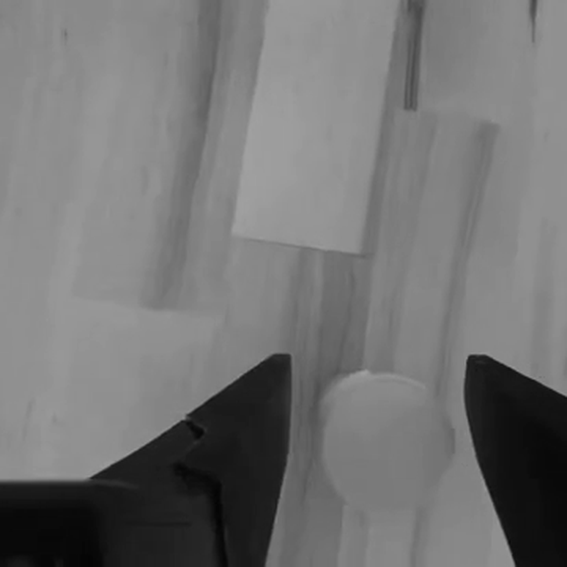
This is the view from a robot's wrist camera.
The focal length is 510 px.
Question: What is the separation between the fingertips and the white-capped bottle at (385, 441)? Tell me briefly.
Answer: Measured at the fingertips, my distance to the white-capped bottle at (385, 441) is 1.6 centimetres.

